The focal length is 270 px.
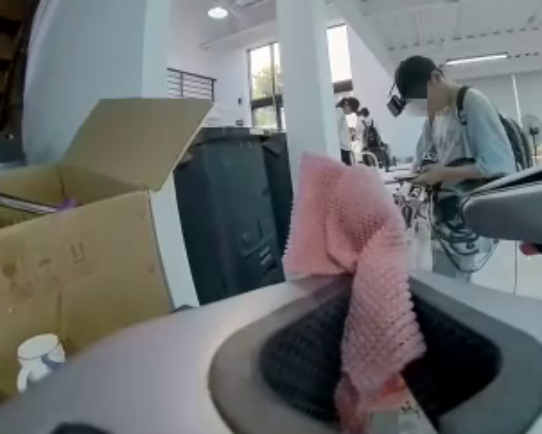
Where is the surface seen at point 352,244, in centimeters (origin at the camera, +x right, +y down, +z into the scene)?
(3.1, 1.2, 10.4)

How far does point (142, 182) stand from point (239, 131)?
2.098 feet

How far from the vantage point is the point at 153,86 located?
32.28 inches

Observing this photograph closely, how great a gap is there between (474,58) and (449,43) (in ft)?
1.450

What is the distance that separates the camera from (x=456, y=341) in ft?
0.225

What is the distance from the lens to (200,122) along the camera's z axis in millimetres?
645

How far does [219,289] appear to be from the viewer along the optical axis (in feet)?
3.828

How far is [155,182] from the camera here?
2.008 ft

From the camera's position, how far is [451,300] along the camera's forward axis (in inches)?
2.93

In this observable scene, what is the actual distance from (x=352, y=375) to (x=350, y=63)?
4185 millimetres

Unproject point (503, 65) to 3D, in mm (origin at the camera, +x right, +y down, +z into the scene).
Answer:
(3256, -2099, 2517)

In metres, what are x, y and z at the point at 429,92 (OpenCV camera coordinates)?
(0.579, -0.459, 0.823)

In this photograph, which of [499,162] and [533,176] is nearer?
[533,176]

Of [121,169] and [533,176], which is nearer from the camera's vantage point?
[533,176]

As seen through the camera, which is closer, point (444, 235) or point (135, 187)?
point (135, 187)

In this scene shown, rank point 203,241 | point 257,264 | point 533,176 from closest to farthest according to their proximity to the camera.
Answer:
1. point 533,176
2. point 203,241
3. point 257,264

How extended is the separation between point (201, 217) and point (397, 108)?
88.2 cm

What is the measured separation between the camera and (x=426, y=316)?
83 millimetres

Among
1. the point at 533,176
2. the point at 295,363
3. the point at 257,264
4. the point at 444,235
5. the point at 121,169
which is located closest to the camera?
the point at 295,363

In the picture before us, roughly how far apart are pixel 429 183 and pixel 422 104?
1.067 ft

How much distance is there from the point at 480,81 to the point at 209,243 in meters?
4.126

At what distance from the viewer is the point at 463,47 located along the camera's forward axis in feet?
8.668

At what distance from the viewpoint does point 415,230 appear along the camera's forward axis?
3.395ft
